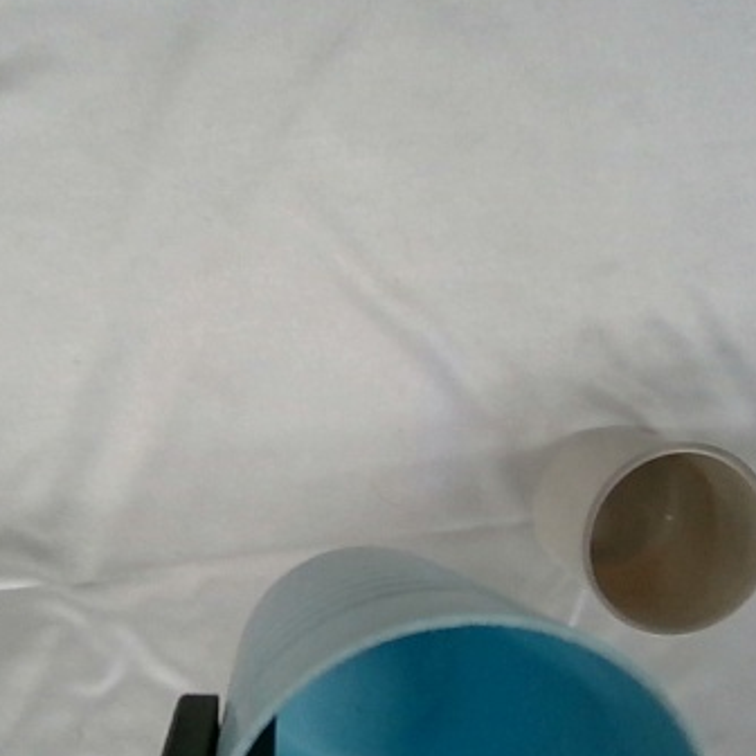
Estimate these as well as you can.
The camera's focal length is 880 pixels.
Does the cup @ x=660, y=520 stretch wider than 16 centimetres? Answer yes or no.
No.

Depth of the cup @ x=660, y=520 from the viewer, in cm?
47.2 centimetres.

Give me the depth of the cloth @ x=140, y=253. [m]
0.458 metres.

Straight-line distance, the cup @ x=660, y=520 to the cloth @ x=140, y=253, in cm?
31.4 centimetres.

